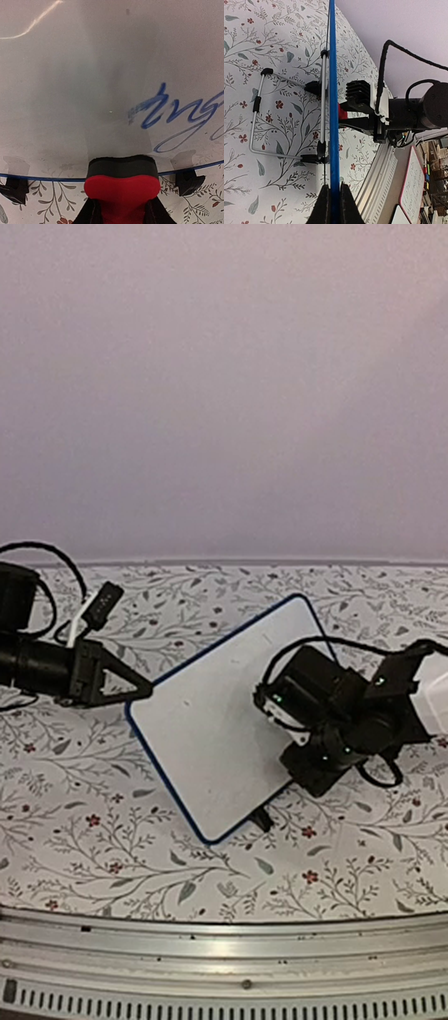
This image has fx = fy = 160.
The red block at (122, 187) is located 3 centimeters from the end effector's fingertips.
